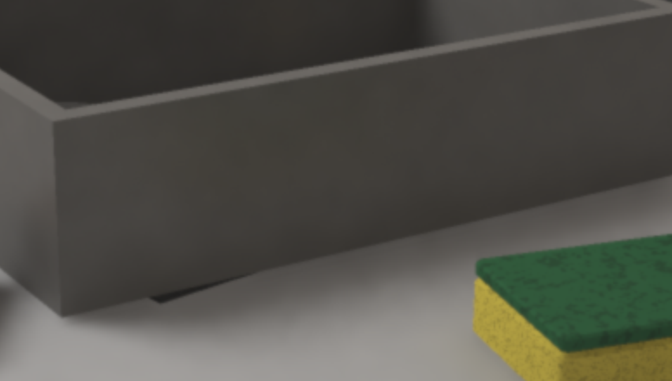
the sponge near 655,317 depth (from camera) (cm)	63.4
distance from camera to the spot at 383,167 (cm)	75.5
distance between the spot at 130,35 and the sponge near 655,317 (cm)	34.9
